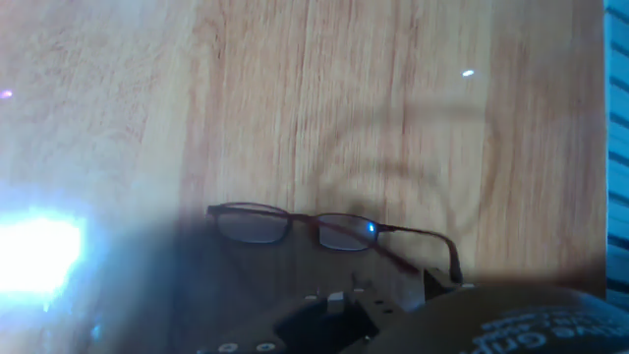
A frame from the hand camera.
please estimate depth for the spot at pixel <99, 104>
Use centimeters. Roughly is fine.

27 cm

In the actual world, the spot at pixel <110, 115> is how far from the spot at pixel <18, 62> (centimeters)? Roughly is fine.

6 cm

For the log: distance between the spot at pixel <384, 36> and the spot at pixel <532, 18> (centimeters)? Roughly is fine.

19 cm

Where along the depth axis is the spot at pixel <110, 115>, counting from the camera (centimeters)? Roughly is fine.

28 cm

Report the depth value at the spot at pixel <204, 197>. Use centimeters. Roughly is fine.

29 cm

